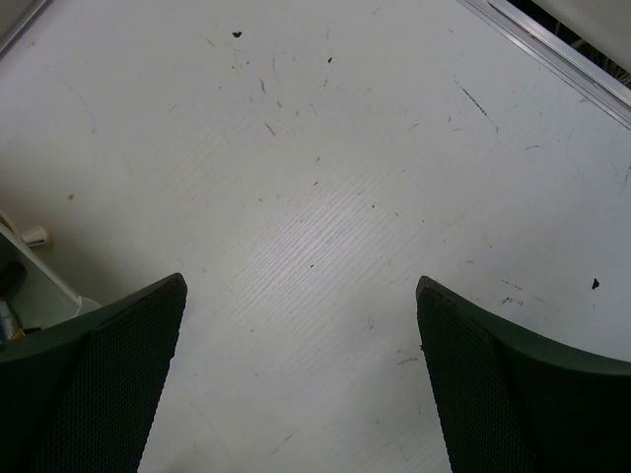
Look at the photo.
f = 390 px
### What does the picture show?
A scuffed, pale flat surface seen between two dark gripper fingers, with metal edging at the upper corners and a partly visible pale container at the left.

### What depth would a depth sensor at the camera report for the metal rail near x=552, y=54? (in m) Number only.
0.303

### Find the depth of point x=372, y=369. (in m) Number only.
0.298

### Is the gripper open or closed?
It is open.

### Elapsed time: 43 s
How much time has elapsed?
43 seconds

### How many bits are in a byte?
Eight bits

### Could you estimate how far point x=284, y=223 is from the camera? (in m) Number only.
0.333

